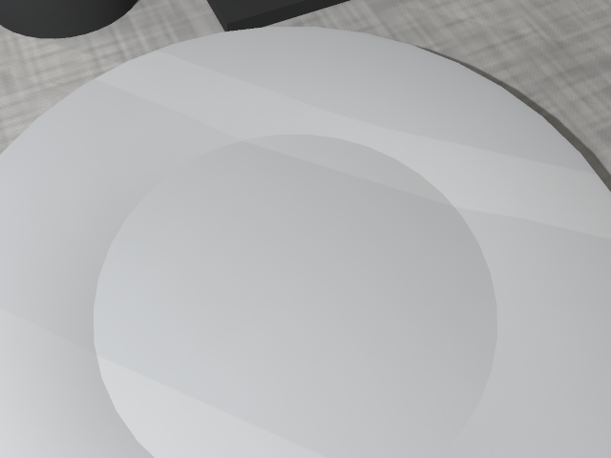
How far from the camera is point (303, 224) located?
212 millimetres

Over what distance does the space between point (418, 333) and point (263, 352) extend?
0.171 ft

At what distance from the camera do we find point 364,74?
0.786 ft

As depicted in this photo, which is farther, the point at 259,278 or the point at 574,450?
the point at 259,278

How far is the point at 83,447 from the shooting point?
168 millimetres

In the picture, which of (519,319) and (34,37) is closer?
(519,319)

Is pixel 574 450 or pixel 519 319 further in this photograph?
pixel 519 319

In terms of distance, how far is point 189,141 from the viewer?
0.743 feet

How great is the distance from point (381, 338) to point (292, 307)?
0.03 meters

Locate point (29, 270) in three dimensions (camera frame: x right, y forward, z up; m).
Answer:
(-0.092, 0.193, -0.014)

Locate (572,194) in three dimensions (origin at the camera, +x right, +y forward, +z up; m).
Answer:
(0.098, 0.211, 0.013)

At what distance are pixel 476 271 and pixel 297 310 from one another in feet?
0.21

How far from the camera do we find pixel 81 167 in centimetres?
21.3

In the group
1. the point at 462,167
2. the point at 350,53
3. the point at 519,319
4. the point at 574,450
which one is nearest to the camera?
the point at 574,450

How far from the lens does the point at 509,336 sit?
19.1 cm

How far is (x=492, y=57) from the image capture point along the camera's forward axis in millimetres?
263

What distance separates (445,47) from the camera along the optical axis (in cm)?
26.6

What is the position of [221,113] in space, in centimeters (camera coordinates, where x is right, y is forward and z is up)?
(-3.4, 23.2, 4.7)

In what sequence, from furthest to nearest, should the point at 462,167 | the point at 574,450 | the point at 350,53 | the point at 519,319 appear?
the point at 350,53 > the point at 462,167 > the point at 519,319 > the point at 574,450

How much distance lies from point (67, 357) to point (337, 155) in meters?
0.12

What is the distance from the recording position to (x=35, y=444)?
0.17 metres

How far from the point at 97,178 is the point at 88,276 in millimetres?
38

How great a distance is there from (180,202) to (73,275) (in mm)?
45
